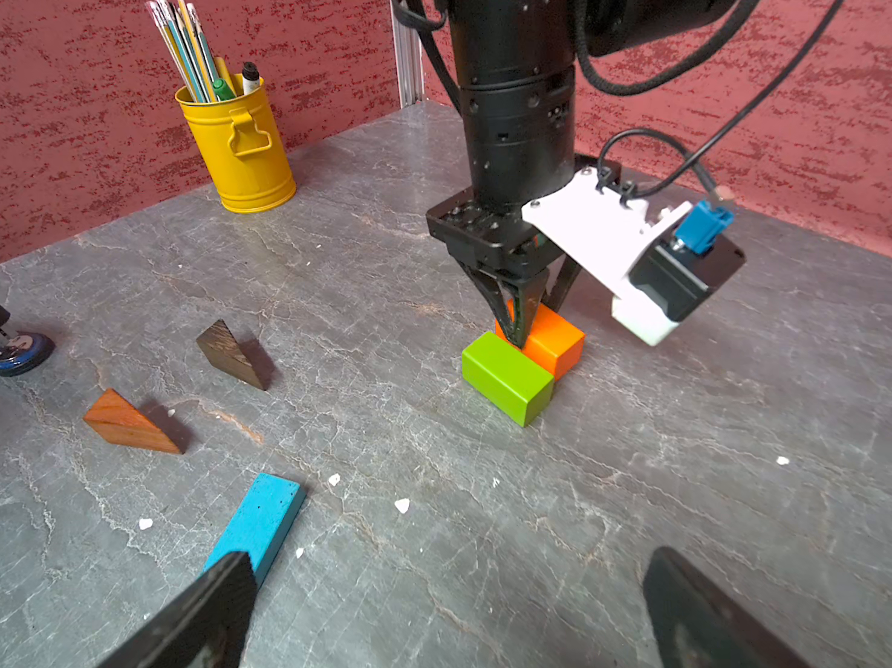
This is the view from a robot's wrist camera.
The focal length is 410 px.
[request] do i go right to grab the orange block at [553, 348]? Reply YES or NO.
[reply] YES
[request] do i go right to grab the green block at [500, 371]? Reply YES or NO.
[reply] YES
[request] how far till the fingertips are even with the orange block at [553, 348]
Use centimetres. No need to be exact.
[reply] 19
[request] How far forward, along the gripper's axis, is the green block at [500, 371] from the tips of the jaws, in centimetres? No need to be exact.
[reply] 18
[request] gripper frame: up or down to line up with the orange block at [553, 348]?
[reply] down
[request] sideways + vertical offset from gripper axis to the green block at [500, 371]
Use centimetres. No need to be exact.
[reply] right: 4, then down: 5
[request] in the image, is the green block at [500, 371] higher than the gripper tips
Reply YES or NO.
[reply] YES
